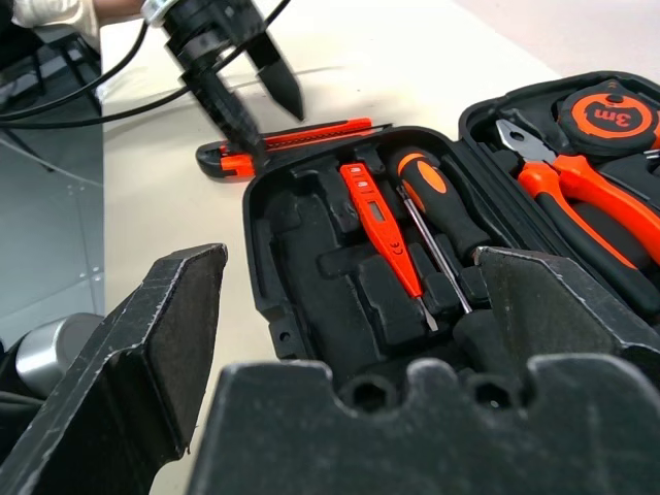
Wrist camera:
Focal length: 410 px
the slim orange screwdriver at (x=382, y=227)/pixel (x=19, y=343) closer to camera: the slim orange screwdriver at (x=382, y=227)
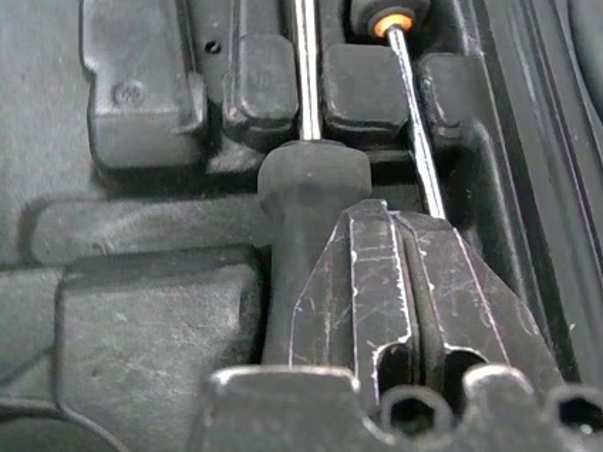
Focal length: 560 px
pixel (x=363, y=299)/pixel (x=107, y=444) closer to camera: pixel (x=363, y=299)
